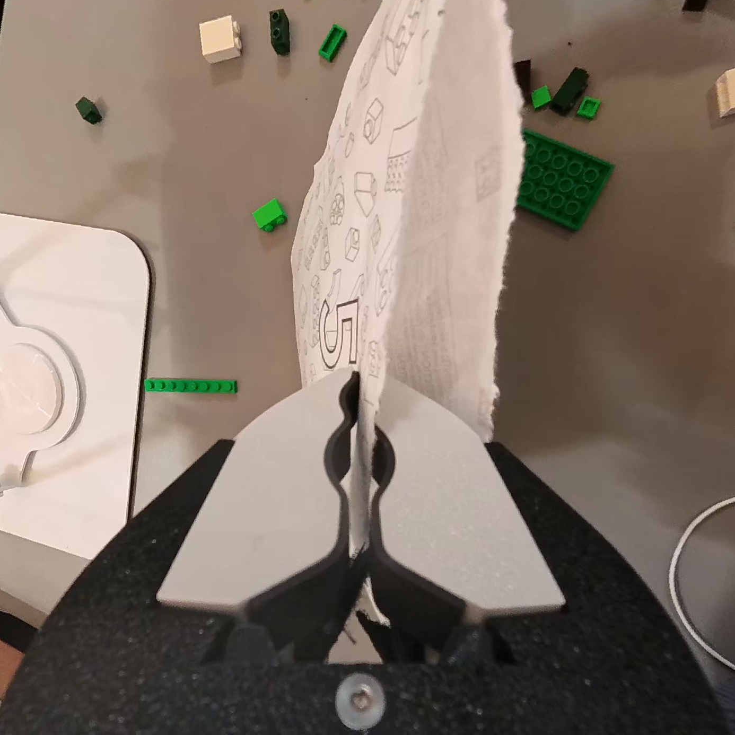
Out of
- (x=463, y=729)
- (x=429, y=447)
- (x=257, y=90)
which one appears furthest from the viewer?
(x=257, y=90)

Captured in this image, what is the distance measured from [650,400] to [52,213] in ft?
1.24

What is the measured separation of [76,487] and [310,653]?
0.651ft

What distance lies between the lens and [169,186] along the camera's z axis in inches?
10.62

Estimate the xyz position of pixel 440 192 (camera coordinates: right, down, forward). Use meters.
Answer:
(0.018, -0.042, 0.111)

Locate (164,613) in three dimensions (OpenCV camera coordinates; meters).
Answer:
(-0.030, 0.036, 0.058)

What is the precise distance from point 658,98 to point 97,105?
1.023 feet

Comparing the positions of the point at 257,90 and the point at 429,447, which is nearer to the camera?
the point at 429,447

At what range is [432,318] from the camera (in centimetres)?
12.0

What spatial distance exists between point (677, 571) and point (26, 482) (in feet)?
1.38

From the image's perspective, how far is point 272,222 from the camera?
252 mm

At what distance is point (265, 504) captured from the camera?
77 mm

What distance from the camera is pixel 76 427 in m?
0.29

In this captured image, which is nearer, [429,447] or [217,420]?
[429,447]

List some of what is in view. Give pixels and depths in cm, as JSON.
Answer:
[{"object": "printed paper bag", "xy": [419, 159], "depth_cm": 11.0}, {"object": "tabletop", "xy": [177, 143], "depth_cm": 26.7}]

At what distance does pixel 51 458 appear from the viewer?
292mm

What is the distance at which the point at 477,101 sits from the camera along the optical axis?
10.3 cm

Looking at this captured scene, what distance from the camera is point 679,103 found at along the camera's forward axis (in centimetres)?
21.6
